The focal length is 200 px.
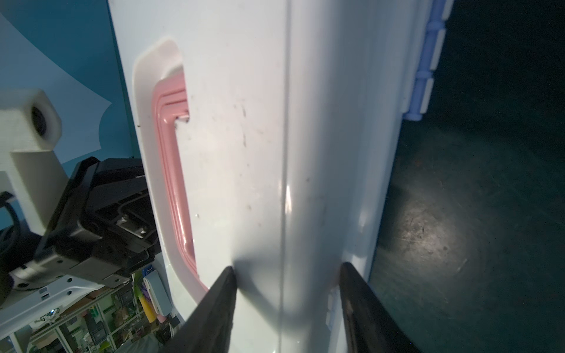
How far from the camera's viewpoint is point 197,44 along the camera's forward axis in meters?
0.065

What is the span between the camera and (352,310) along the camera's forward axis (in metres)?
0.078

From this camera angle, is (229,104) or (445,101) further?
(445,101)

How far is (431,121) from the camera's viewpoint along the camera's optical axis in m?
0.131

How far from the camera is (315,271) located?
0.226 ft

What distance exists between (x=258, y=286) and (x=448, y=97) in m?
0.149

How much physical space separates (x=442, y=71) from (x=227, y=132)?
0.137 metres

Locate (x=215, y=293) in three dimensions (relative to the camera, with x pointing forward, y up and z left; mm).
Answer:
(74, -44, 26)

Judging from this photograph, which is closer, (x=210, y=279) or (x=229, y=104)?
(x=229, y=104)

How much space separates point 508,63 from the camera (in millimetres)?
105

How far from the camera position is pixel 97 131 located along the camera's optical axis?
1.740ft

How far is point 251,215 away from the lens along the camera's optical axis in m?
0.073

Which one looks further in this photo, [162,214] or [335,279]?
[162,214]

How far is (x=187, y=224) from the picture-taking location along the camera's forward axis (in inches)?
4.83

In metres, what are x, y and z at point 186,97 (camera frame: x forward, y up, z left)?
(0.079, 0.026, 0.039)

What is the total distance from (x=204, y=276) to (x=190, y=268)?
0.093ft

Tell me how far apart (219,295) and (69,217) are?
130mm

